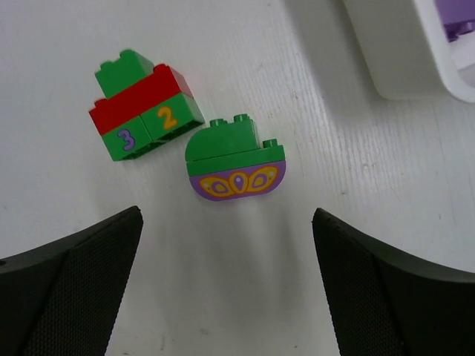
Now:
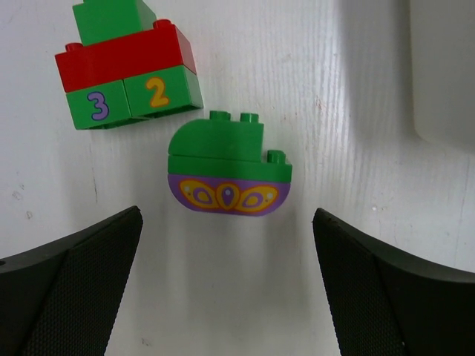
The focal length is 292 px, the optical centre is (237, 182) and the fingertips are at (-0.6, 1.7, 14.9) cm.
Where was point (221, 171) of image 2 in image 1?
[229, 164]
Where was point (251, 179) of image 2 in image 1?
[253, 165]
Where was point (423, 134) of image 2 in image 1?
[388, 96]
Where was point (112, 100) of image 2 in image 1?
[135, 132]
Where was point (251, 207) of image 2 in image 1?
[259, 186]
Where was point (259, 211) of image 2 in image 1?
[266, 188]
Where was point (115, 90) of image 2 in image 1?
[136, 125]
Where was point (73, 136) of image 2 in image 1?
[111, 171]
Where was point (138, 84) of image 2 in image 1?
[151, 115]
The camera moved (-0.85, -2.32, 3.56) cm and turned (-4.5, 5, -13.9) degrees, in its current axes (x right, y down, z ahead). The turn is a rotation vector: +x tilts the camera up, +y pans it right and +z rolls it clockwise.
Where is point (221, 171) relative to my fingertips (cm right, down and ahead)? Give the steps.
Same point in image 1: (229, 164)
Lens distortion: small
With the camera's turn undone = (229, 164) rotated by (4.5, -5, 13.9) degrees = (211, 136)
Disparity in y = 136 − 171 = -35 px
Pixels from centre = 136 − 182 = -46 px
Depth = (focal length × move down − pixels from centre × move ahead) / disparity = (292 × (-2.32) − (-46) × 3.56) / (-35) = (-677.44 − (-163.76)) / (-35) = -513.68 / (-35) = 14.7 cm
Right of the camera = (x − centre x) × depth / focal length = (221 − 237) × 14.7 / 292 = -0.8 cm
Down from the camera = (y − centre y) × depth / focal length = (171 − 182) × 14.7 / 292 = -0.6 cm
Offset = (right, down, depth) − fingertips = (-0.8, -0.6, 14.7) − (-0.6, 1.7, 14.9) = (-0.2, -2.3, -0.2) cm
Between the fingers? no
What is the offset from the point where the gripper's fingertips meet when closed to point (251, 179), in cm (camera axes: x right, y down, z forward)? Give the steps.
Same point in image 1: (253, 165)
Lens distortion: small
With the camera's turn undone = (253, 165) rotated by (4.5, -5, 13.9) degrees = (234, 143)
Disparity in y = 143 − 179 = -36 px
Pixels from centre = 143 − 182 = -39 px
Depth = (focal length × move down − pixels from centre × move ahead) / disparity = (292 × (-2.32) − (-39) × 3.56) / (-36) = (-677.44 − (-138.84)) / (-36) = -538.6 / (-36) = 15.0 cm
Right of the camera = (x − centre x) × depth / focal length = (251 − 237) × 15.0 / 292 = 0.7 cm
Down from the camera = (y − centre y) × depth / focal length = (179 − 182) × 15.0 / 292 = -0.2 cm
Offset = (right, down, depth) − fingertips = (0.7, -0.2, 15.0) − (-0.6, 1.7, 14.9) = (1.3, -1.9, 0.1) cm
Between the fingers? maybe
